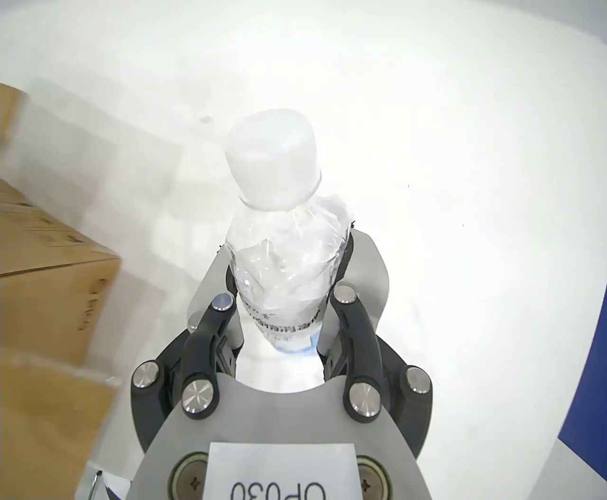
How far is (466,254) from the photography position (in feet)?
0.693

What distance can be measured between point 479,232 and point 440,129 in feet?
0.349

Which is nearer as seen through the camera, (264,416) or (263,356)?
(264,416)

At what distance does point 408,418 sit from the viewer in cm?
6.1

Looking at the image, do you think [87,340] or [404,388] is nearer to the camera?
[404,388]

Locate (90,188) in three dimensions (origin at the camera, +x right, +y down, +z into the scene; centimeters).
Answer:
(-20.9, -6.3, 23.9)

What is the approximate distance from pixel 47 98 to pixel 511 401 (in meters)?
0.607

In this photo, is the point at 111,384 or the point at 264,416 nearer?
the point at 264,416

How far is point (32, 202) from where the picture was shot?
245 millimetres

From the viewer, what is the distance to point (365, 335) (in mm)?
73

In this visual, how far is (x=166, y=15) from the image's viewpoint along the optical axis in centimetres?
21.3

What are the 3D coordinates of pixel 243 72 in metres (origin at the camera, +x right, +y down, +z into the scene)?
(-0.042, -0.169, 0.214)

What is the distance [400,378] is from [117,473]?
40.9 cm

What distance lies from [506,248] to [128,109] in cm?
40.4

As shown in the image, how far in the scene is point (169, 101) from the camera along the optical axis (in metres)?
0.222

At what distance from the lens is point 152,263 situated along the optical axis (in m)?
0.240

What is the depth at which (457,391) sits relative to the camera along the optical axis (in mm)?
222
